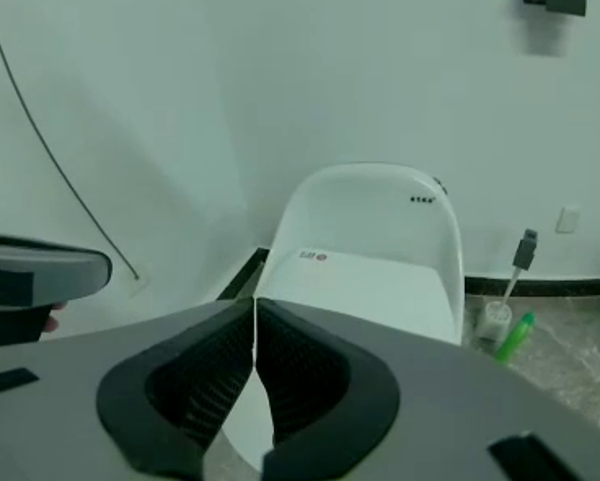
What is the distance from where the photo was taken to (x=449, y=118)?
0.651m

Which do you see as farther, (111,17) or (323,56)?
(323,56)

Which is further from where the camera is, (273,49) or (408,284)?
(273,49)

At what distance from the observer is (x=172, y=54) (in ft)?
1.812

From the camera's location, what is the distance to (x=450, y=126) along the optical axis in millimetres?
663

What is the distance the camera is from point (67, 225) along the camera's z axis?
1.362 ft

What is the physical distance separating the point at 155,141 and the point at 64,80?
0.299 m

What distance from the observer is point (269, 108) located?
0.808 meters

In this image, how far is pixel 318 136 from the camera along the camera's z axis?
0.820 meters

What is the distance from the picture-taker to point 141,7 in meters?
0.401

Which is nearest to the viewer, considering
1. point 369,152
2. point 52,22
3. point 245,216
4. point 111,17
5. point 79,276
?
point 79,276

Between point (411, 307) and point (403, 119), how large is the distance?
1.851 feet

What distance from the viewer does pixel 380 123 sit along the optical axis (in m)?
0.729

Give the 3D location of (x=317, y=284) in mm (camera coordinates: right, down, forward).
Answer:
(36, 91, 520)

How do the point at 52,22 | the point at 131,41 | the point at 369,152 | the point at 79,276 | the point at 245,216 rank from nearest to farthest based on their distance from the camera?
1. the point at 79,276
2. the point at 52,22
3. the point at 131,41
4. the point at 369,152
5. the point at 245,216

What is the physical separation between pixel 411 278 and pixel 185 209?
0.672m

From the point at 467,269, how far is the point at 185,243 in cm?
106.5

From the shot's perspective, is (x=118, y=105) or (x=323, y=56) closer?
(x=118, y=105)

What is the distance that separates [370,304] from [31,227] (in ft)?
2.307

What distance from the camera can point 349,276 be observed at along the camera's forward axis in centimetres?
52.1

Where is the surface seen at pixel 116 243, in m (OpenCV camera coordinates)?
(-0.474, 0.030, 0.546)

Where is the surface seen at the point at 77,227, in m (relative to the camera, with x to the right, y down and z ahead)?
(-0.510, -0.003, 0.439)

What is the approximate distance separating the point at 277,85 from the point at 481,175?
755mm
